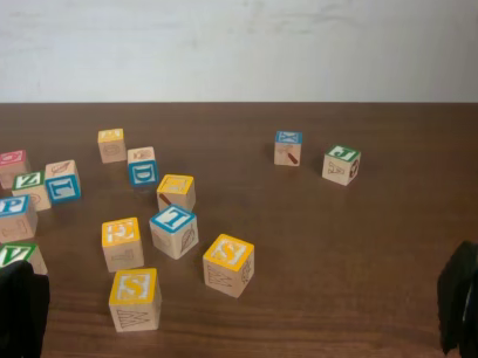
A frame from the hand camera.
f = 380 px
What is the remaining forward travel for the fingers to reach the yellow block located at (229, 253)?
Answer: 16.1 cm
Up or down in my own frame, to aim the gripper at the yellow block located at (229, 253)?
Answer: down
